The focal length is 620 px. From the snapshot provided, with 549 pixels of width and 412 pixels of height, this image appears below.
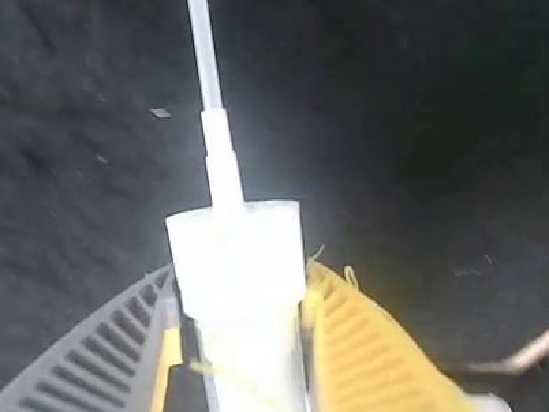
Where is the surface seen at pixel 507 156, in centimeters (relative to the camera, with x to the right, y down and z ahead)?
(6.2, -1.3, 16.7)

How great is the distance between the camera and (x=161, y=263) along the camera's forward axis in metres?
0.178

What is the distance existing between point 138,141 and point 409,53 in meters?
0.070

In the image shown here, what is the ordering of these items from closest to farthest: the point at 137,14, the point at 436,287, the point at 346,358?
1. the point at 346,358
2. the point at 137,14
3. the point at 436,287

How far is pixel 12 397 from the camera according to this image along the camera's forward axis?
0.089m

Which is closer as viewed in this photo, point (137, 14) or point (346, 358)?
point (346, 358)

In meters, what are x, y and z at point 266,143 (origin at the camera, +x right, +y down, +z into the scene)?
(-0.002, -0.016, 0.160)

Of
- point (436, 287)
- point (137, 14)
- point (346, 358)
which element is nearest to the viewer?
point (346, 358)

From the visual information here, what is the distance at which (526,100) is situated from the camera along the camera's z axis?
158 millimetres

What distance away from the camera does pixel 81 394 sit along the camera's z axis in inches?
3.63

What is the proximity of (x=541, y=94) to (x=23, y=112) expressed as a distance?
0.423 ft

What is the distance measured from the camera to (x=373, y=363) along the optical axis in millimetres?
103

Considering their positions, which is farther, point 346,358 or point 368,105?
point 368,105

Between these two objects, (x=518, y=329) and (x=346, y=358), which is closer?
(x=346, y=358)

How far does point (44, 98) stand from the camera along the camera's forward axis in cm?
15.0

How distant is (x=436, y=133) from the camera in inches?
6.37

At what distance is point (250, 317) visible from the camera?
0.375 feet

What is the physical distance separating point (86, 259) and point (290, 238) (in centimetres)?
8.3

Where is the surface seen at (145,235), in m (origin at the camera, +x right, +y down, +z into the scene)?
(-0.036, 0.008, 0.173)

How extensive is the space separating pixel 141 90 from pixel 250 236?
0.191 ft

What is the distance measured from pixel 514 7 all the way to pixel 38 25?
110mm

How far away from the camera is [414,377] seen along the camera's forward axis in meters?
0.098

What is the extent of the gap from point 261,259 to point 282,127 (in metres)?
0.054
